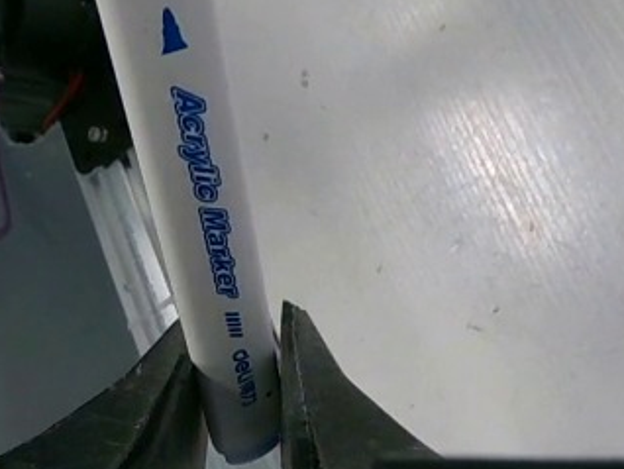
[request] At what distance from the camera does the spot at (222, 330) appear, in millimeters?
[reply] 111
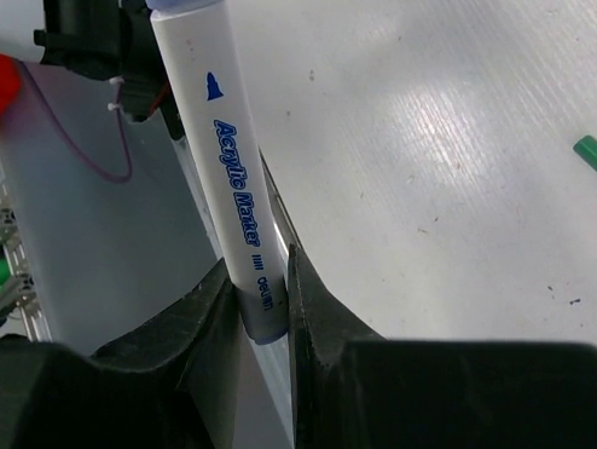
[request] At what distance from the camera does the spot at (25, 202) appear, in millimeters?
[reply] 753
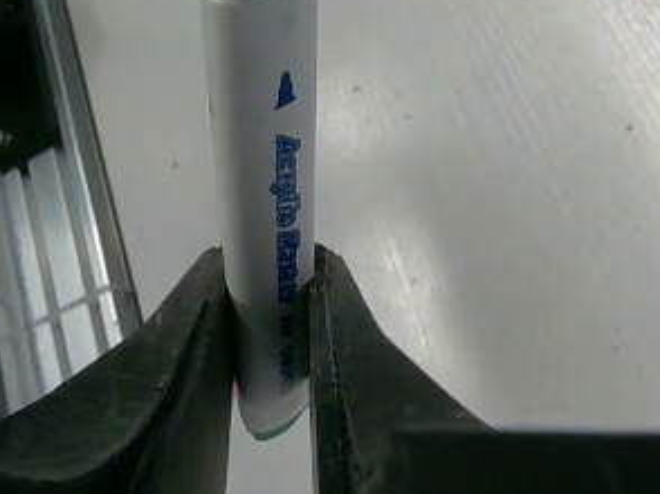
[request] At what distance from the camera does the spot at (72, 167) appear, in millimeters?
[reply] 543
